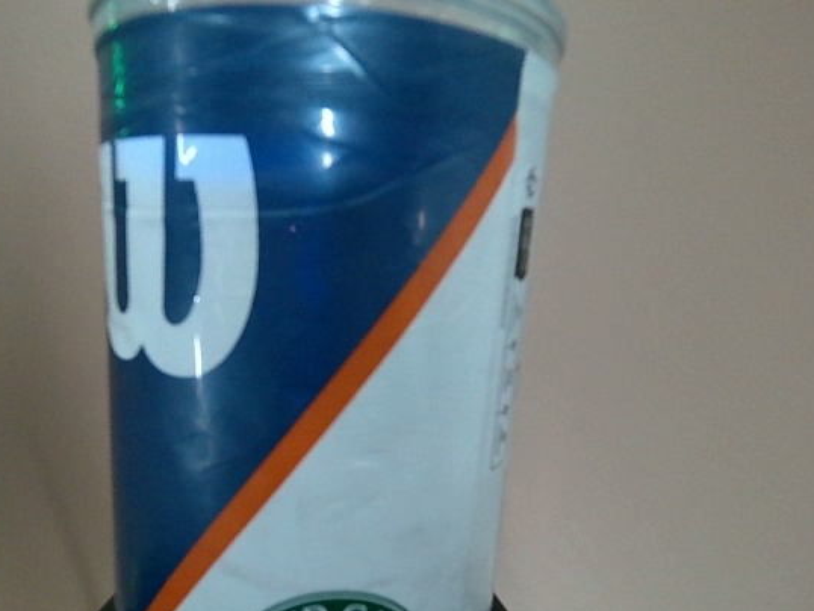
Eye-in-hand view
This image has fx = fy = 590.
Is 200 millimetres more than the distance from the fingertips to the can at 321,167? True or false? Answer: true
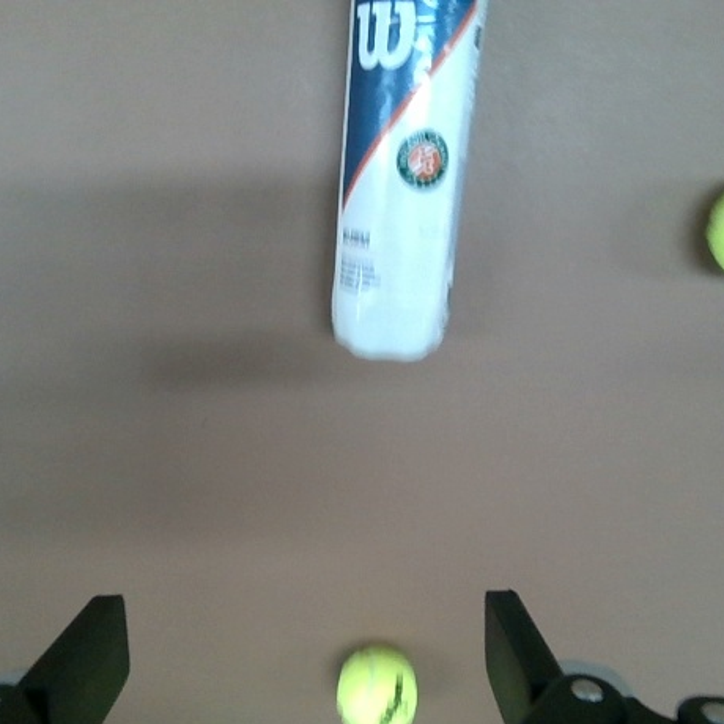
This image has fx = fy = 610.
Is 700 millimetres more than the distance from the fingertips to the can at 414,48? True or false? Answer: true
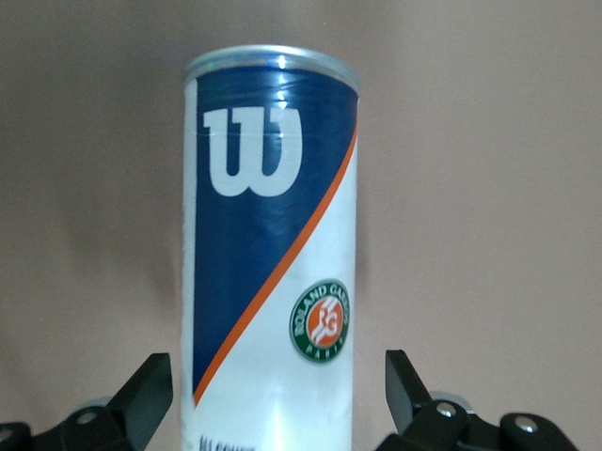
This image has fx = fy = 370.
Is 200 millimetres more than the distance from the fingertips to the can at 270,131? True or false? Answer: true
